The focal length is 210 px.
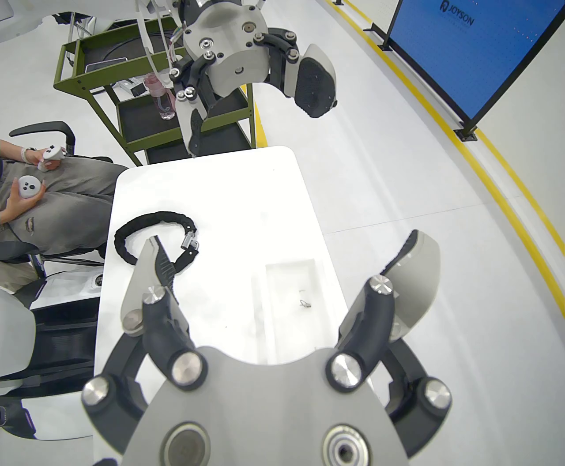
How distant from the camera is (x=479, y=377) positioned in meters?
0.943

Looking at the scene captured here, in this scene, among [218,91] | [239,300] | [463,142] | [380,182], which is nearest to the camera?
[218,91]

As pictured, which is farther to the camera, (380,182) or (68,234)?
(380,182)

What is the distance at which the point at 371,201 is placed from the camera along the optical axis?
1360 millimetres

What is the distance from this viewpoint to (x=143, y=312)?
0.262 ft

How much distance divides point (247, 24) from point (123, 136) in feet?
3.615

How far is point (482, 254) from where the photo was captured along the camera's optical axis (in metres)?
1.240

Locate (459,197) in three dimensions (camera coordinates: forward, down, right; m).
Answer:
(1.427, -0.224, 1.322)

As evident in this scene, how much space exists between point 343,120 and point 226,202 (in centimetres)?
152.8

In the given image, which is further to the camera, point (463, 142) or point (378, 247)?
point (463, 142)

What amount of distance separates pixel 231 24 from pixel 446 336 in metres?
1.465

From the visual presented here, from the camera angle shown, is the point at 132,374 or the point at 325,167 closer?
the point at 132,374

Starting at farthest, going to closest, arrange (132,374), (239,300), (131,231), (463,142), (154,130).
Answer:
1. (463,142)
2. (154,130)
3. (131,231)
4. (239,300)
5. (132,374)

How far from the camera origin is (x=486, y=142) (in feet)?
5.391

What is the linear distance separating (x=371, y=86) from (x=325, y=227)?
1712mm

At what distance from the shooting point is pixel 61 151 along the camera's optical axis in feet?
2.298

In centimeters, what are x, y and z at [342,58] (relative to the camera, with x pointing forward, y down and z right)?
(218.7, -186.9, 73.6)

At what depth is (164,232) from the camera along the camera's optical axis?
589 mm

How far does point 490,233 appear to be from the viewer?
4.298 ft

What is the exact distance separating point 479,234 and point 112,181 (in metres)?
2.078

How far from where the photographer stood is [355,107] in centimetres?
179.8

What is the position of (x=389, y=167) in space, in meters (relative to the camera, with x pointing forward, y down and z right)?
(1.508, -0.445, 0.832)

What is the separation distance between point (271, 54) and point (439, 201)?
167.5cm
